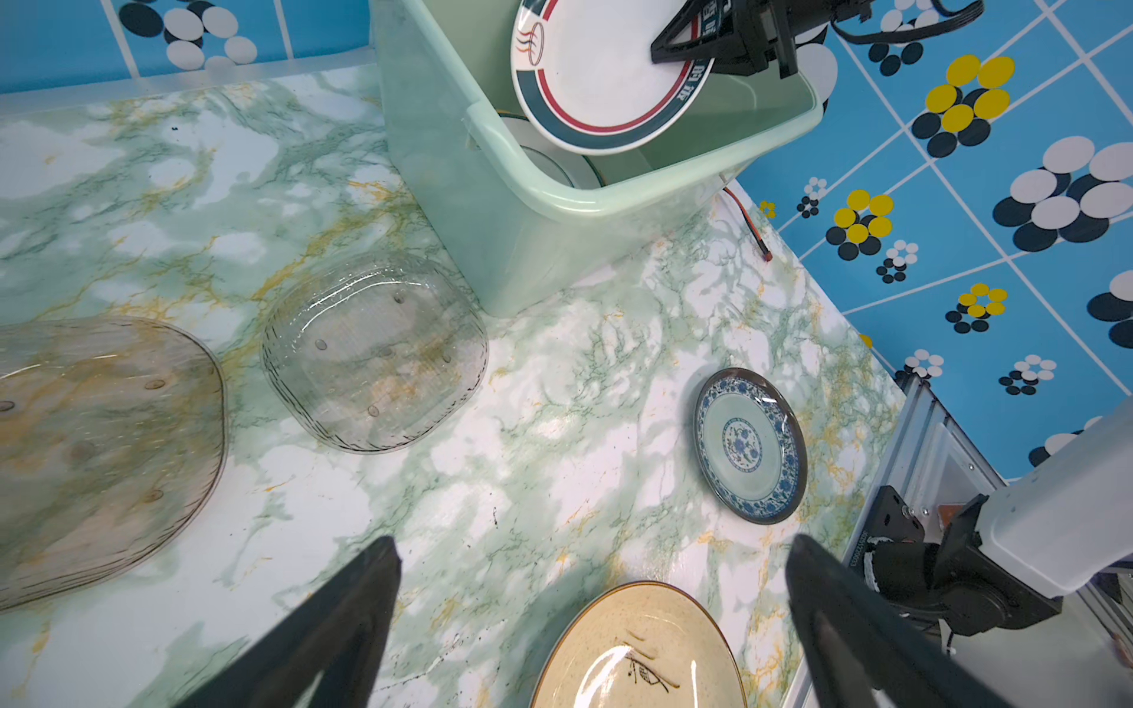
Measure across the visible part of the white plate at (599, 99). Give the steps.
True size: about 15.7 cm
Opposite edges: (512, 77), (707, 77)
Size in the image = 707 - 512 = 195 px
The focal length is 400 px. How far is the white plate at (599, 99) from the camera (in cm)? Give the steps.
Depth = focal length * true size / size in the image = 400 * 15.7 / 195 = 32.2 cm
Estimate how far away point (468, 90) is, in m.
0.210
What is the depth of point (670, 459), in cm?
39.7
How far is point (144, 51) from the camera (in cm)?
33.1
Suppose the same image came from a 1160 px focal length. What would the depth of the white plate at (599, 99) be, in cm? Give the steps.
Depth = focal length * true size / size in the image = 1160 * 15.7 / 195 = 93.4 cm
